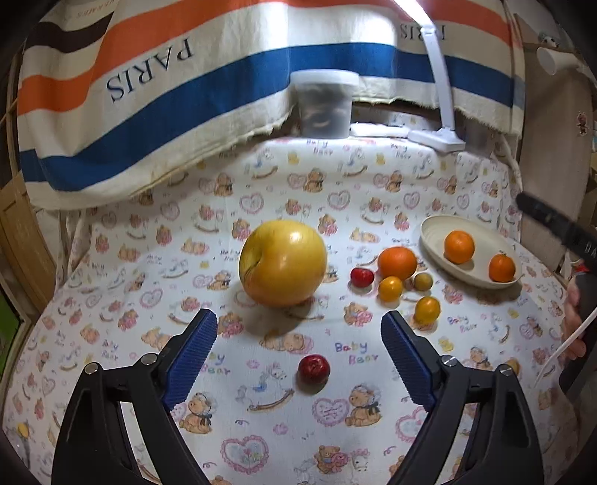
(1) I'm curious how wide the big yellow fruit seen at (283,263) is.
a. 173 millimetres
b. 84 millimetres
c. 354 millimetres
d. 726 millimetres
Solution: b. 84 millimetres
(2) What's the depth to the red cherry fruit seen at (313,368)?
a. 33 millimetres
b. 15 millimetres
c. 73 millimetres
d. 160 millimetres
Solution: d. 160 millimetres
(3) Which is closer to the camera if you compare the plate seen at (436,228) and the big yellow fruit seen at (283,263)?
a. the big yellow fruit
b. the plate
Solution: a. the big yellow fruit
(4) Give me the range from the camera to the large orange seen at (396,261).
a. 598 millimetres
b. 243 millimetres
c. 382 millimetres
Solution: b. 243 millimetres
